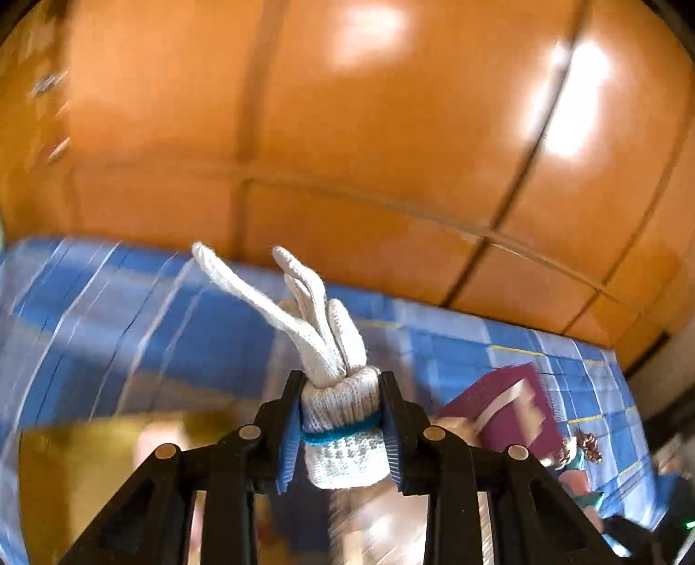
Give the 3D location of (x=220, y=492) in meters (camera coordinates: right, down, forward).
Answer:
(-0.030, 0.048, 0.047)

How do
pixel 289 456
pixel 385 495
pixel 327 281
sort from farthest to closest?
pixel 327 281, pixel 385 495, pixel 289 456

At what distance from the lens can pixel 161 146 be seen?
31.2 cm

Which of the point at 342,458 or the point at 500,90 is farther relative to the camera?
the point at 500,90

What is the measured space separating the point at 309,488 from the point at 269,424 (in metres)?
0.212

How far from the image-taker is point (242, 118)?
30.3cm

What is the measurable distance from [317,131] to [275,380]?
0.308m

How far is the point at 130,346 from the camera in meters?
0.275

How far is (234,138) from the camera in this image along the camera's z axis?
0.321m

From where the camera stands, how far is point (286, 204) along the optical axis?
0.388m

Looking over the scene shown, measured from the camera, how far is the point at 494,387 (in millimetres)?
229

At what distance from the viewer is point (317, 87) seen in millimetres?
283

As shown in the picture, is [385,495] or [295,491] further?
[295,491]

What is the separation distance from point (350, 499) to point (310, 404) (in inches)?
5.11

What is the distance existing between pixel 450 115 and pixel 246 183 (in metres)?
0.292

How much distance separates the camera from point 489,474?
59 millimetres

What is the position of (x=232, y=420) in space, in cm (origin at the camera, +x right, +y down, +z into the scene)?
(-11.0, 13.0, 22.9)

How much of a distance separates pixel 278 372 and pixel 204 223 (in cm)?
26.4

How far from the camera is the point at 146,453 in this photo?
171 mm

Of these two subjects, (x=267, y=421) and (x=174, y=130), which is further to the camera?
(x=174, y=130)

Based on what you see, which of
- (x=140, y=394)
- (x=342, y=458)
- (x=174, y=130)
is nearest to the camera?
(x=342, y=458)

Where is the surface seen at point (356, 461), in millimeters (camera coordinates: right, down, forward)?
(4, 72, 98)

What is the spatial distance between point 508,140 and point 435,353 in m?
0.332
